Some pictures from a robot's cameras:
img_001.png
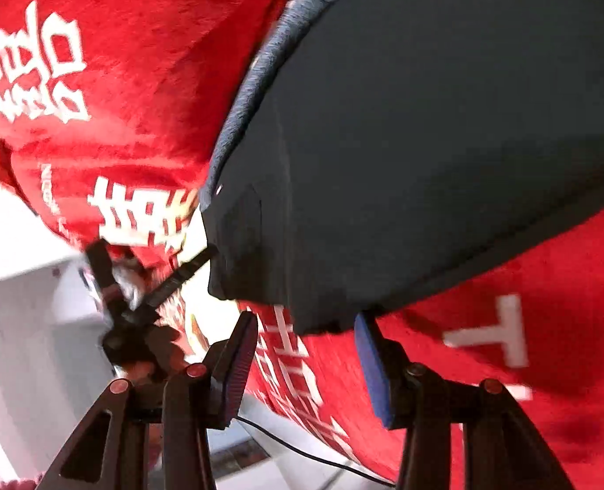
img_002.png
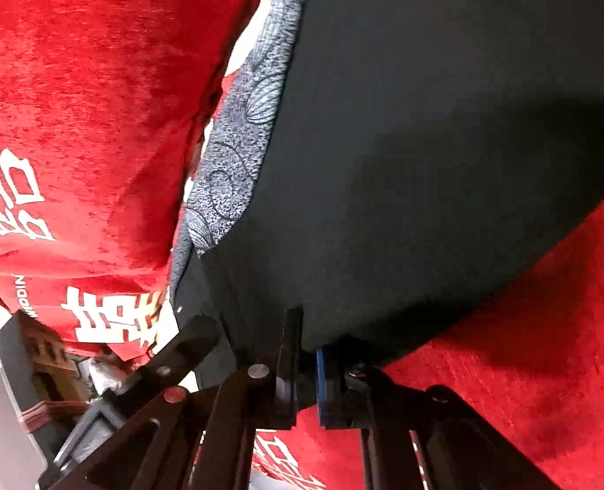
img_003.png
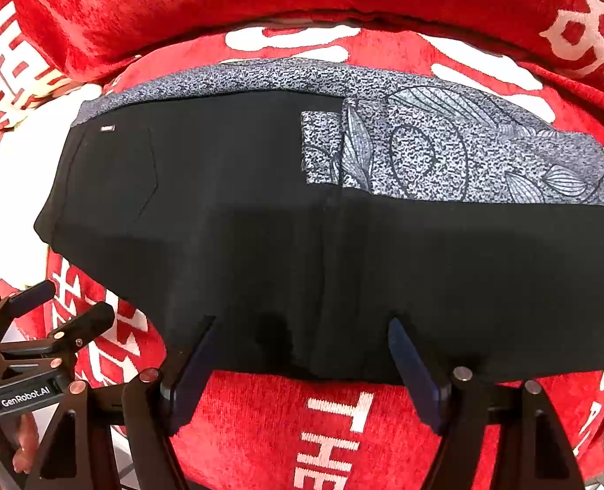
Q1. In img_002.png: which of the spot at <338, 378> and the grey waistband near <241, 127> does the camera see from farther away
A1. Looks like the grey waistband near <241, 127>.

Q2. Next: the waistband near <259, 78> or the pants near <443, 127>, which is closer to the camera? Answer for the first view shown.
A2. The pants is closer.

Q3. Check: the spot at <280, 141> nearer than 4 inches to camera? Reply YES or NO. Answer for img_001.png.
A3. NO.

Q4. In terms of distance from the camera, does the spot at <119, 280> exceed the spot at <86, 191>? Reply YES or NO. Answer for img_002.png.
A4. YES.

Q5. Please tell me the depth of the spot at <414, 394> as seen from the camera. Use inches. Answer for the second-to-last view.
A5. The camera is 2.6 inches from the spot at <414, 394>.

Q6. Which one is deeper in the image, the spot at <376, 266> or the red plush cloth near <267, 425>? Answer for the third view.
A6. I'd go with the red plush cloth near <267, 425>.

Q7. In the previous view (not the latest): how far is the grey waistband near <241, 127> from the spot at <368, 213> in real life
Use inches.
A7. About 3.5 inches apart.

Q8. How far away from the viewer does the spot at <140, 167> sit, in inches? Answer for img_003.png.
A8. The camera is 7.3 inches from the spot at <140, 167>.

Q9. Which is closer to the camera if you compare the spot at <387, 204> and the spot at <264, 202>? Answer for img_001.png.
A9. Should be the spot at <387, 204>.

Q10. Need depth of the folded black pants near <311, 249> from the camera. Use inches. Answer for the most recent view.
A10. Roughly 5.8 inches from the viewpoint.

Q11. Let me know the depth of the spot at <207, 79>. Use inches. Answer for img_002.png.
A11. Approximately 8.2 inches.

